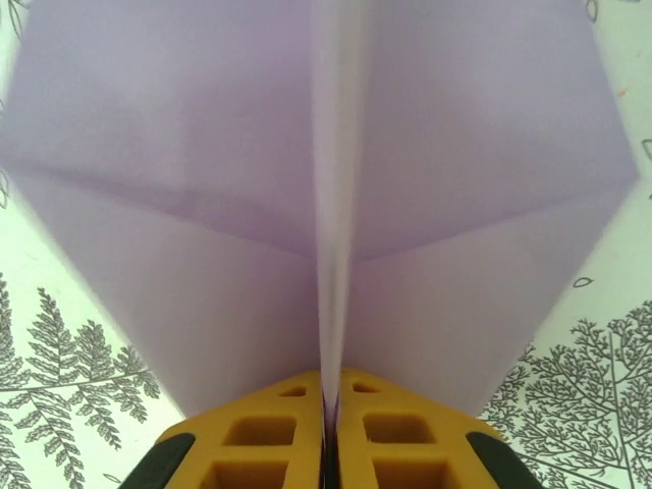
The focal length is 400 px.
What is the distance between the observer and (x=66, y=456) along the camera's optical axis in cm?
11.1

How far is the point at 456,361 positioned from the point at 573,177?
0.158 feet

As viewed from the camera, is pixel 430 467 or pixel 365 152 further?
pixel 365 152

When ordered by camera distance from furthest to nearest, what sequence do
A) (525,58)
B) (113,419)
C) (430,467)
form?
(113,419), (525,58), (430,467)

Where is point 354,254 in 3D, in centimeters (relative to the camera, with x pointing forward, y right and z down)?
(9.2, 0.6, 0.2)

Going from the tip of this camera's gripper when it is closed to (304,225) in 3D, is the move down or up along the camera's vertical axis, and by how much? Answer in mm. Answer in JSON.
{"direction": "up", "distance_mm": 38}

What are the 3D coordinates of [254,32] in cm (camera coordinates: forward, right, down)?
(8.6, -1.6, -4.6)

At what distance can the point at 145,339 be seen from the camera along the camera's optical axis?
0.336 ft

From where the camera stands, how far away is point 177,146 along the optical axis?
9.2cm

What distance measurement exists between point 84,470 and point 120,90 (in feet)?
0.34

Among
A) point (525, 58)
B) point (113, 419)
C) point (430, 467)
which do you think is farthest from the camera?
point (113, 419)

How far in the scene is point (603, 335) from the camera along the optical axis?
0.304 ft

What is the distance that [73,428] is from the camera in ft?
0.36

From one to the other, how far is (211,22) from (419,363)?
90 millimetres

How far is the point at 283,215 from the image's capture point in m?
0.09

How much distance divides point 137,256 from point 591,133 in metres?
0.11

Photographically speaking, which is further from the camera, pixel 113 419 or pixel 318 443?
pixel 113 419

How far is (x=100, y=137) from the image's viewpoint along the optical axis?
93 millimetres

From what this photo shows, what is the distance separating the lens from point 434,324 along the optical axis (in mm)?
93

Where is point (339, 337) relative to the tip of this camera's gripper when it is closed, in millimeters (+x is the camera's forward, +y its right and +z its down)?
(2, 2, -12)

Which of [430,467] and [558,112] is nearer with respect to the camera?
[430,467]

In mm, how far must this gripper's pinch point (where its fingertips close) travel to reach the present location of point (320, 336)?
12

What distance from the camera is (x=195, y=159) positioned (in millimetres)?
92

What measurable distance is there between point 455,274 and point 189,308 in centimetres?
6.4

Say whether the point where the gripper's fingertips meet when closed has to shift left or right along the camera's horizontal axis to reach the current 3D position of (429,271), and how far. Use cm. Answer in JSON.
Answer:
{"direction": "right", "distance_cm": 2.3}

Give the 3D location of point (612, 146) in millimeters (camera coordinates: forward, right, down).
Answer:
(84, 60, -21)

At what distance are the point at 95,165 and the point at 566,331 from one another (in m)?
0.12
